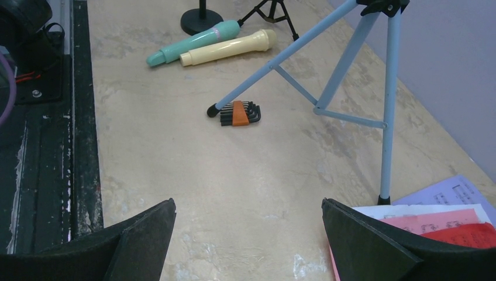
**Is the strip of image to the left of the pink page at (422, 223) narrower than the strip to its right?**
No.

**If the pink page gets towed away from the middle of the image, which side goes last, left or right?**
Left.

